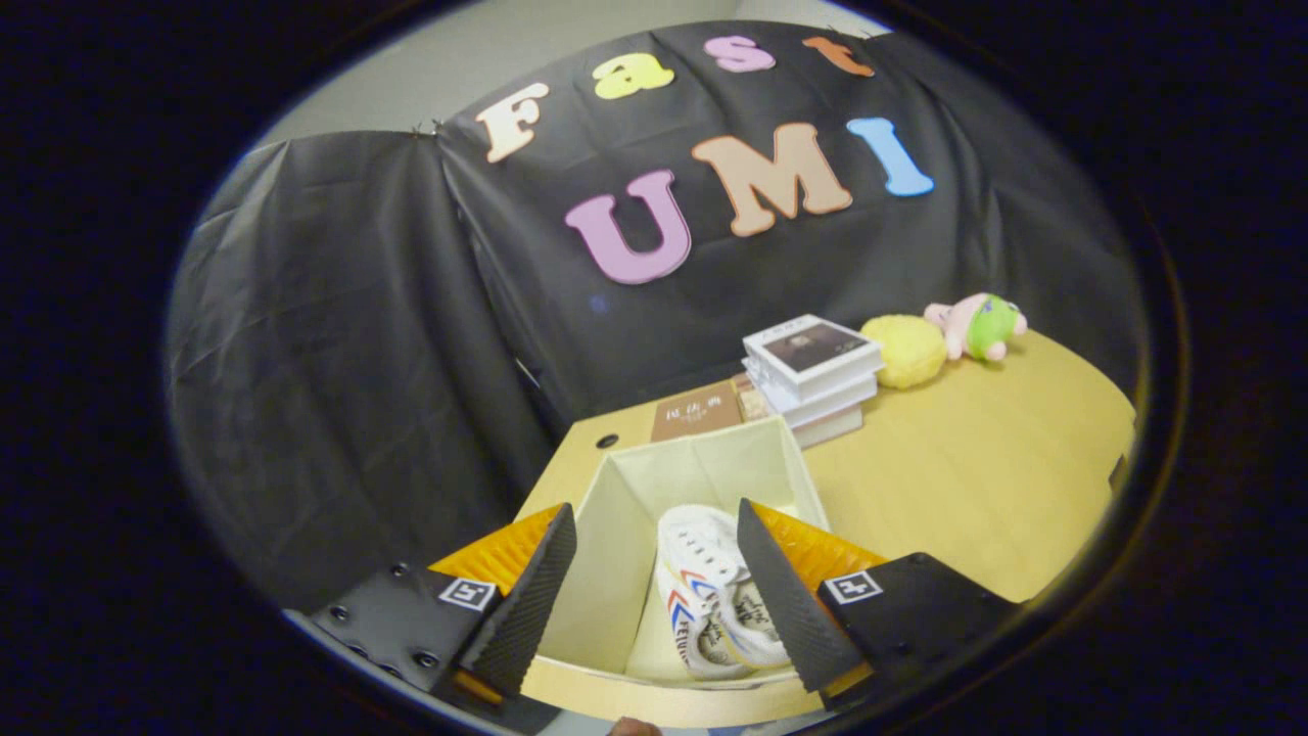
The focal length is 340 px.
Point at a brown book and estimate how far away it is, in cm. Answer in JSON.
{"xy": [701, 412], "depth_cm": 61.4}
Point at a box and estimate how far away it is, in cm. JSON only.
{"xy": [733, 463], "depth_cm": 32.1}
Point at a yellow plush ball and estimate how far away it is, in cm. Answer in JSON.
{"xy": [911, 338], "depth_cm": 44.5}
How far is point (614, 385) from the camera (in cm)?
101.2
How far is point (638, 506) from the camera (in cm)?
35.5
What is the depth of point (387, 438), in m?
0.63
